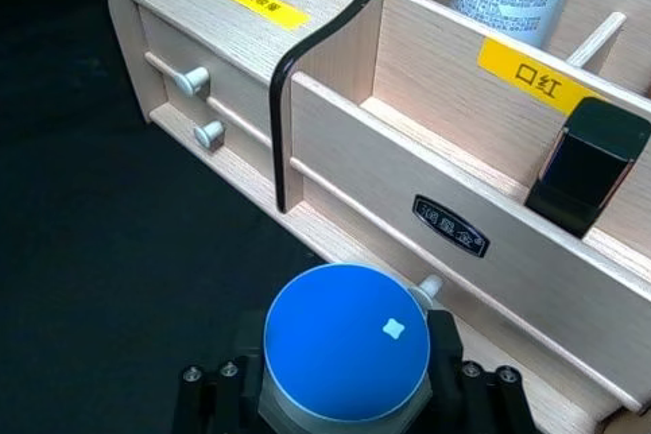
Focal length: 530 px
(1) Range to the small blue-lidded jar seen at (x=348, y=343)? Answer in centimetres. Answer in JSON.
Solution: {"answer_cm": 16.2}
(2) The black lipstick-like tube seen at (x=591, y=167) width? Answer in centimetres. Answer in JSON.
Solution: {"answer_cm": 1.8}
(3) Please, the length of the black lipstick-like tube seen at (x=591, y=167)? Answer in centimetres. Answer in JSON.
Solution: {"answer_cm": 3.8}
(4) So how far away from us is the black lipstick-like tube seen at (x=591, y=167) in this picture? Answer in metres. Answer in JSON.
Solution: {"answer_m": 0.140}
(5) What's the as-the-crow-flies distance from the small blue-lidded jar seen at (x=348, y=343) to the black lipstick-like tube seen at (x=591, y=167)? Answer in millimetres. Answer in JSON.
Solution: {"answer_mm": 86}
